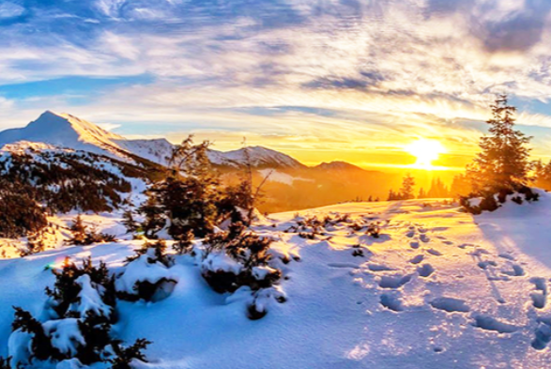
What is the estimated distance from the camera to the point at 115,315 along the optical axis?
4.44 metres

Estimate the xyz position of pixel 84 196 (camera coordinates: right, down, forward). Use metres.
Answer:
(-14.55, 0.96, 24.97)

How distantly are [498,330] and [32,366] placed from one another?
213 inches

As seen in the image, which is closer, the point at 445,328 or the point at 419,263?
the point at 445,328

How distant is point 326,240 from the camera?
7434mm

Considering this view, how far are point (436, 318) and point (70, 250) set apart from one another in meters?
6.95

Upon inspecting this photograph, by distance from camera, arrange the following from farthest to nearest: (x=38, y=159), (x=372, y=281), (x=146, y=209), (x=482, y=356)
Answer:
(x=38, y=159)
(x=146, y=209)
(x=372, y=281)
(x=482, y=356)

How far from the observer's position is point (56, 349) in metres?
3.56

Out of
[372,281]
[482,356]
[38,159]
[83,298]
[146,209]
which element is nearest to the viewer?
[482,356]

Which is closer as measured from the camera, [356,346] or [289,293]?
[356,346]

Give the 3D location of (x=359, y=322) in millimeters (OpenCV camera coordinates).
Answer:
(1136, 1846, 4180)

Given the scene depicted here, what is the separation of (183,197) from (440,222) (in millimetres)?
8359

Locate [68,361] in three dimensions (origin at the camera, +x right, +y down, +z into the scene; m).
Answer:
(-2.15, 1.85, 3.40)

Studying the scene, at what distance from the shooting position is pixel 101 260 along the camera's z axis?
571cm

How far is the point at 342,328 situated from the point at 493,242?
18.5ft

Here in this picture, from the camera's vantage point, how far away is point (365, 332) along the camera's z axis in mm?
3927

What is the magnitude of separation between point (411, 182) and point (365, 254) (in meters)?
62.3

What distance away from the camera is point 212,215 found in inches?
327

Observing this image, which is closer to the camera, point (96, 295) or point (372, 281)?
point (96, 295)

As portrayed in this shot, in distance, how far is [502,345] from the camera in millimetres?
3521

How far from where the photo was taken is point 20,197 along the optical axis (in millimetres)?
18586

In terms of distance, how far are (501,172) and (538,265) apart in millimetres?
16723

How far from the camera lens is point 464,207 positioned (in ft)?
43.8
